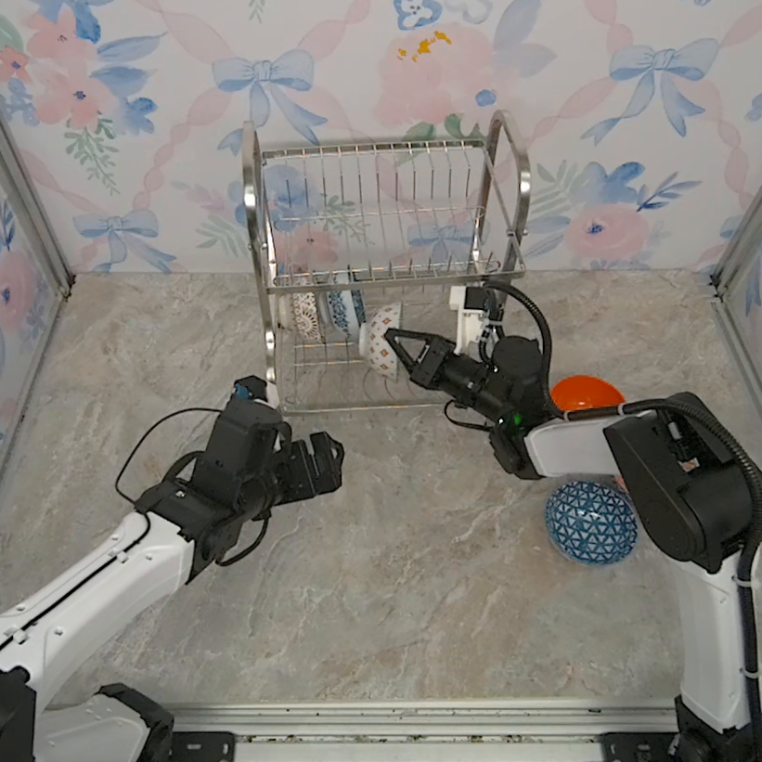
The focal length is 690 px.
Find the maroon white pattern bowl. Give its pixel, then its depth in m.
(303, 307), 1.003 m
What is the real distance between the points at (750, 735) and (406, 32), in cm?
88.8
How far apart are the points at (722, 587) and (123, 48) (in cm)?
94.4
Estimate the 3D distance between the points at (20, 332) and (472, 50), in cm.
83.3
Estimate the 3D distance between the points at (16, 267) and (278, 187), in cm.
44.6
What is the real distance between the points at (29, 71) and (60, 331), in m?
0.42
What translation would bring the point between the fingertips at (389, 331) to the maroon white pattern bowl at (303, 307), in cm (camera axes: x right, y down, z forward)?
-12.1, -3.6, 5.8
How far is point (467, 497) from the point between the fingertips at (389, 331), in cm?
25.6
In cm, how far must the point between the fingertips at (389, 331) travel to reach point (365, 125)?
32.4
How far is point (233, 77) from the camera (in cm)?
97.5
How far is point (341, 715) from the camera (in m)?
0.82
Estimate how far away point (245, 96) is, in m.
1.00
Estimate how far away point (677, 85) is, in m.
0.98
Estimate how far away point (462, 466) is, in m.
0.99
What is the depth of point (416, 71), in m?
0.97
